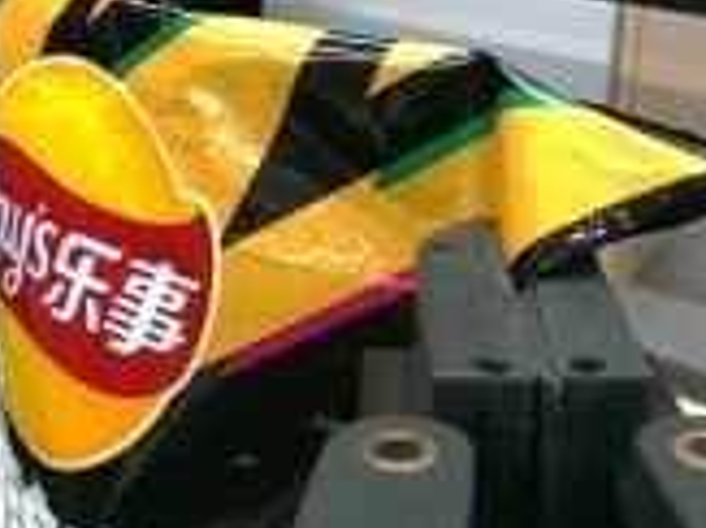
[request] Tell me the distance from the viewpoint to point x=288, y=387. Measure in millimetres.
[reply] 137mm
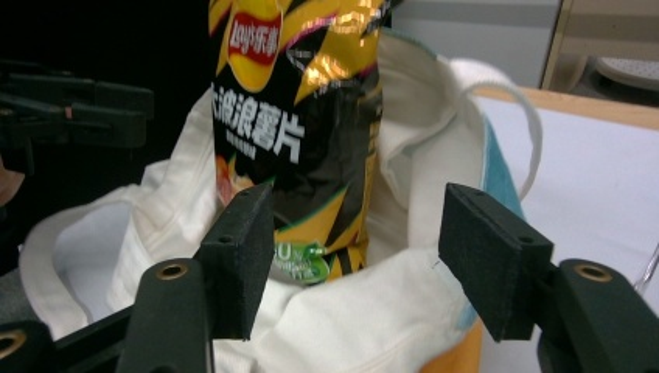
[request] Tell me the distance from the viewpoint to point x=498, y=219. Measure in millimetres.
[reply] 78mm
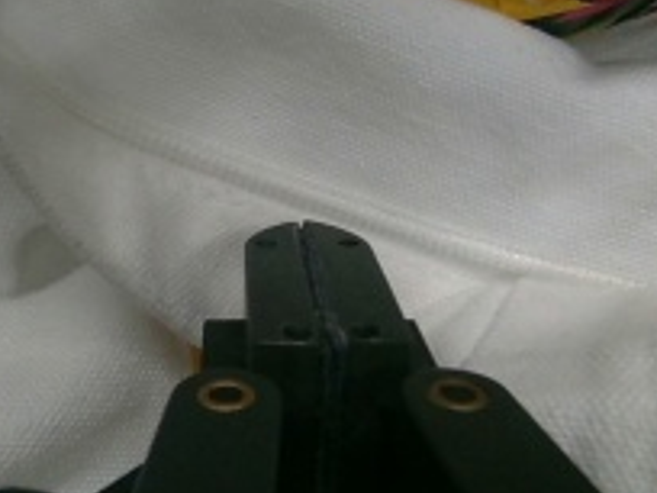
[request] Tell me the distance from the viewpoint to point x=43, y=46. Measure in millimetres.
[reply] 101mm
